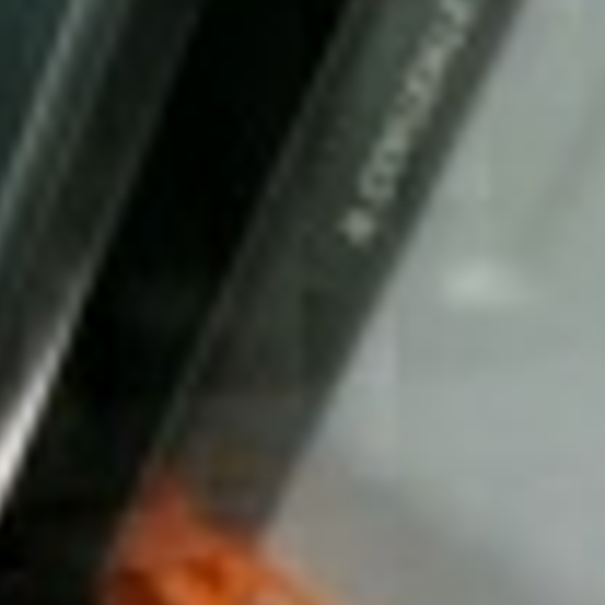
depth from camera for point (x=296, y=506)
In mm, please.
218 mm
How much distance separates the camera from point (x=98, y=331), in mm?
214 mm
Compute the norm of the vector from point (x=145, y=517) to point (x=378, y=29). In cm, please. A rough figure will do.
7 cm
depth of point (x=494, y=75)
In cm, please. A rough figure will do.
19 cm
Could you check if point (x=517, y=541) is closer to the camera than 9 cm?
no
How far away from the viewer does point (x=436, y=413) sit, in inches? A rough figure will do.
8 in
